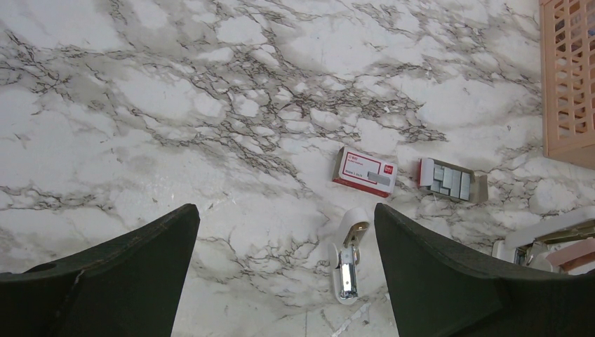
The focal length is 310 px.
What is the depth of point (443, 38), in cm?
42.5
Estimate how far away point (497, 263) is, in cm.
7.8
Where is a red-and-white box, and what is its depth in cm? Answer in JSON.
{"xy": [366, 173], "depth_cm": 34.2}
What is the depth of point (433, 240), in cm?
9.6
